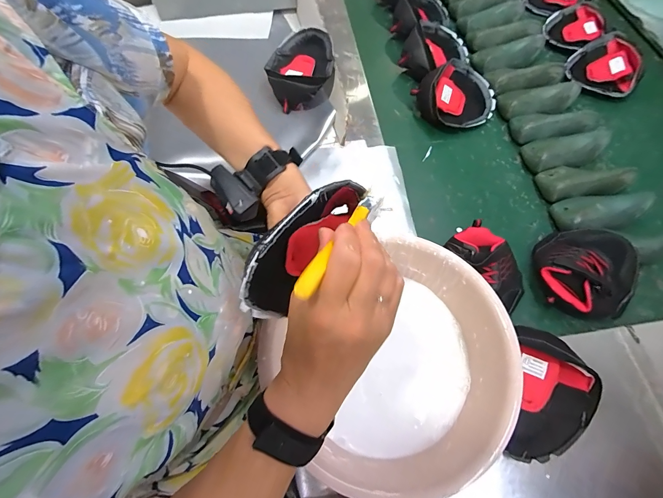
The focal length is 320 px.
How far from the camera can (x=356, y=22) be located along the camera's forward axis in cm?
96.6

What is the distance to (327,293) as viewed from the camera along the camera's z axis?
8.10 inches

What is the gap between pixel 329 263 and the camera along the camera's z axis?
0.21 metres

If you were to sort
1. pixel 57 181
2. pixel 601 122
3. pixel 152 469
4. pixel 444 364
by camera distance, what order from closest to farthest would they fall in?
pixel 57 181
pixel 152 469
pixel 444 364
pixel 601 122

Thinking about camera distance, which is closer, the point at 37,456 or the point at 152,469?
the point at 37,456

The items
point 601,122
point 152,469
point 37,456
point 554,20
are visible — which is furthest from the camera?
point 554,20

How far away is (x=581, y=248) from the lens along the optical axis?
0.55 metres

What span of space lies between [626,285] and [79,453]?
71.6 cm

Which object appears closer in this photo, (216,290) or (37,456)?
(37,456)

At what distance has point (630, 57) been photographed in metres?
0.79

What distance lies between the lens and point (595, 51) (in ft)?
2.66

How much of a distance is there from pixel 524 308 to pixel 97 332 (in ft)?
2.00

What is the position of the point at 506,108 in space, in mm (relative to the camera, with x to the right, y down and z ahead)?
(411, -329, 753)

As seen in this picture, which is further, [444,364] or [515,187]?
[515,187]

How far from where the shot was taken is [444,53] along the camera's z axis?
2.770ft

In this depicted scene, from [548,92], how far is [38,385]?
0.96 m

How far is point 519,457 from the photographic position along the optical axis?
432 millimetres

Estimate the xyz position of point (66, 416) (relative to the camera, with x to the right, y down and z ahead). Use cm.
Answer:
(-14.5, 9.2, 17.6)

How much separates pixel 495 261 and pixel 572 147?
0.35 m

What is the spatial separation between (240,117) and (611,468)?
0.69 metres

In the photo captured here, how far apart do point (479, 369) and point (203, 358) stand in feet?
1.14

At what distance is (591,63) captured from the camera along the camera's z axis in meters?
0.81

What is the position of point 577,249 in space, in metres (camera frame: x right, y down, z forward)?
(0.422, 0.000, 0.550)
